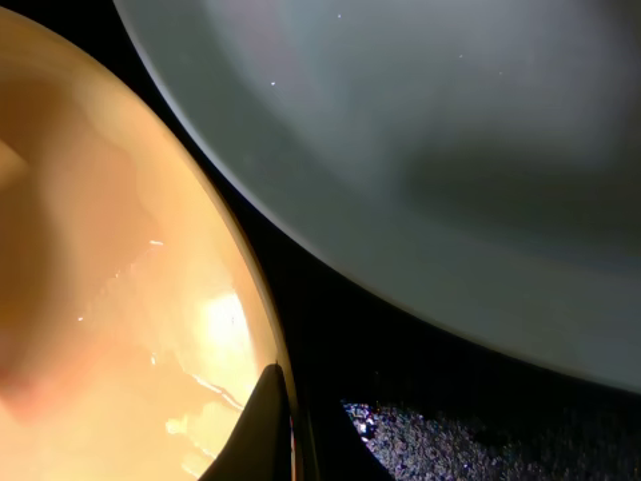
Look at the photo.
Need depth of the tray floor at column 419, row 402 from the camera. (Unit: centimetres) No need to be exact. Tell me briefly.
=> 10 centimetres from the camera.
Let me know the depth of pixel column 163, row 457. (Unit: centimetres) No need to be exact. Tell me briefly.
=> Somewhere near 11 centimetres.
Give me the range from the camera to pixel column 106, row 289. (Unit: centimetres) No need to be exact. Tell me briefly.
=> Roughly 11 centimetres from the viewpoint.
Pixel column 88, row 299 or pixel column 598, row 238: which one is farther away from the camera? Answer in a sentence.
=> Pixel column 88, row 299 is the more distant one.
Please report the distance between the lens and pixel column 478, row 30. (Unit: centimetres) No need to be exact. Tell me briefly.
=> Somewhere near 8 centimetres.
